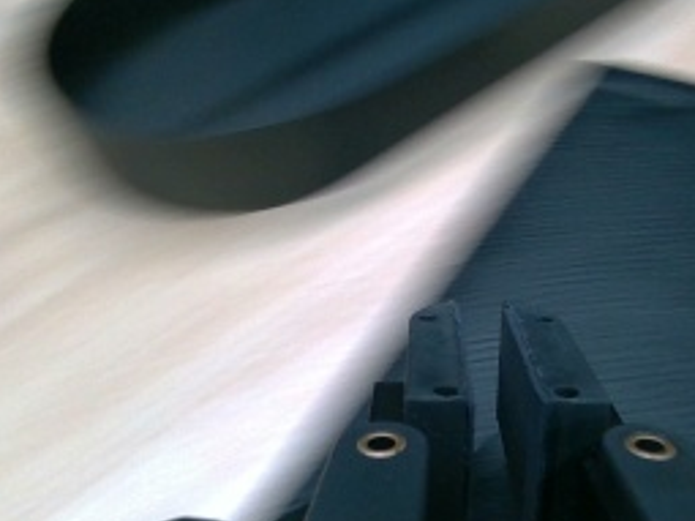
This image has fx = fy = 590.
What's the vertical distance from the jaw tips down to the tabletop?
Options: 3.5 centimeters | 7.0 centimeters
3.5 centimeters
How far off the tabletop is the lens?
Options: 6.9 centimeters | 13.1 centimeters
13.1 centimeters
